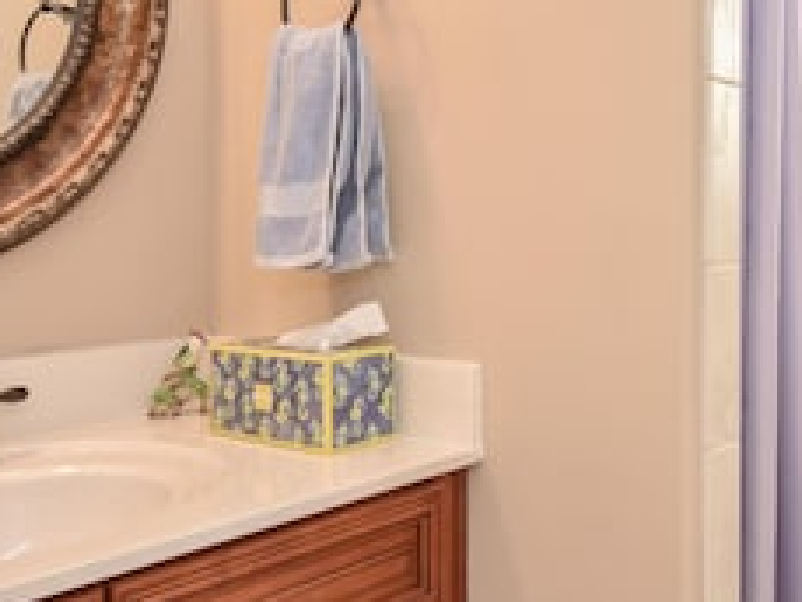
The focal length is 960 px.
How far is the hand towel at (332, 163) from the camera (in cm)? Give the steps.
Opposite edges: (327, 25), (326, 272)
Actual span ≈ 33.8 cm
Span in the image = sqrt((327 - 326)^2 + (272 - 25)^2) = 247 px
Depth = focal length * actual span / span in the image = 960 * 33.8 / 247 = 131.4 cm
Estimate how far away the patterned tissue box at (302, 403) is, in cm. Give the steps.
Opposite edges: (208, 396), (397, 396)
Actual span ≈ 25.1 cm
Span in the image = 397 - 208 = 189 px
Depth = focal length * actual span / span in the image = 960 * 25.1 / 189 = 127.5 cm
